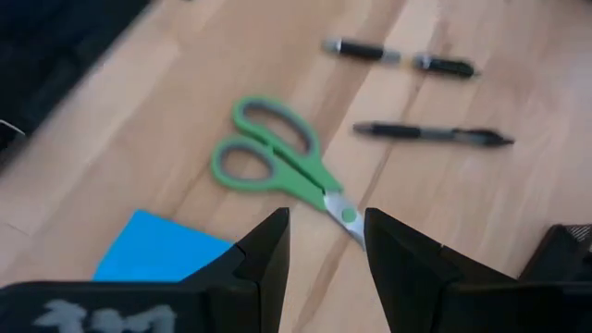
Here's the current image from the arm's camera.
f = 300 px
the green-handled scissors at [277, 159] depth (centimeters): 22
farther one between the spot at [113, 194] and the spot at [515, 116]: spot at [515, 116]
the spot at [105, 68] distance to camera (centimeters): 23
